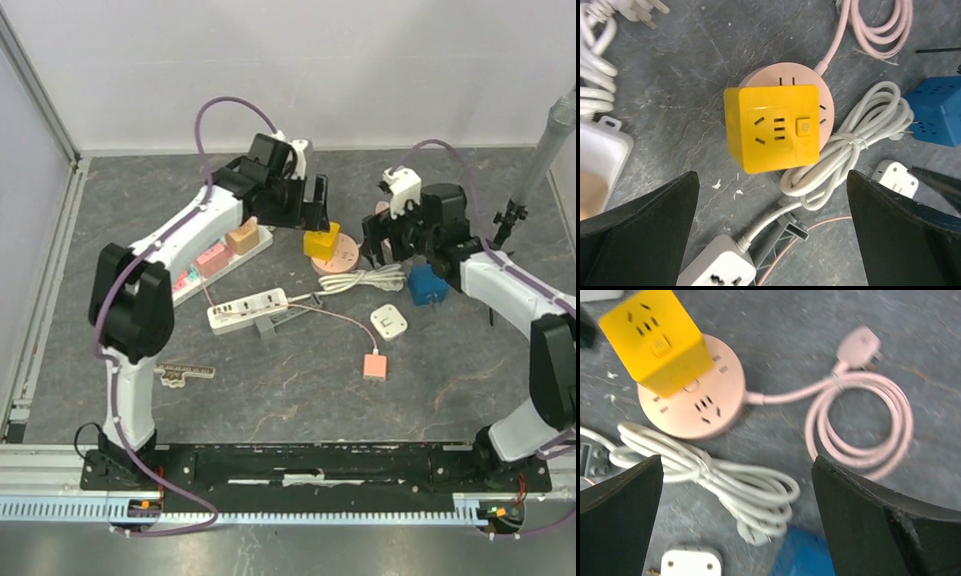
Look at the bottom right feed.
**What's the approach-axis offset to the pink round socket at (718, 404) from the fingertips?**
88 mm

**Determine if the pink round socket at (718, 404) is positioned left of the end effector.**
yes

